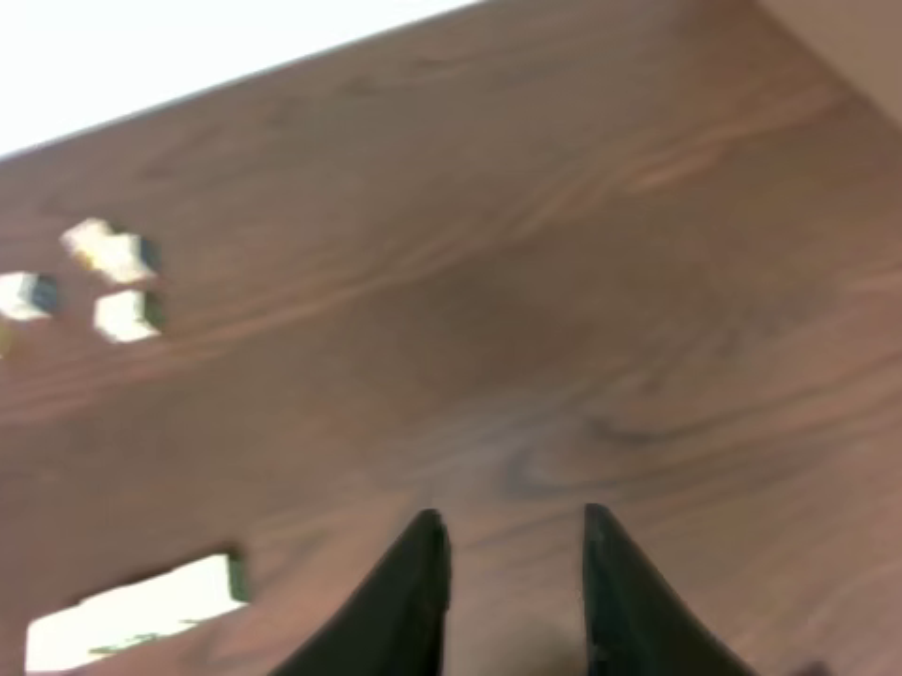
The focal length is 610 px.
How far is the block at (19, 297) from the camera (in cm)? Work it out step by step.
True span ≈ 4.1 cm
Opposite edges: (19, 273), (19, 320)
Span in pixels = 320 − 273 = 47 px
Depth = focal length × true span / span in pixels = 610 × 4.1 / 47 = 53.2 cm
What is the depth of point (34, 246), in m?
0.578
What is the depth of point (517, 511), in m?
0.424
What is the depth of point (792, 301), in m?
0.489
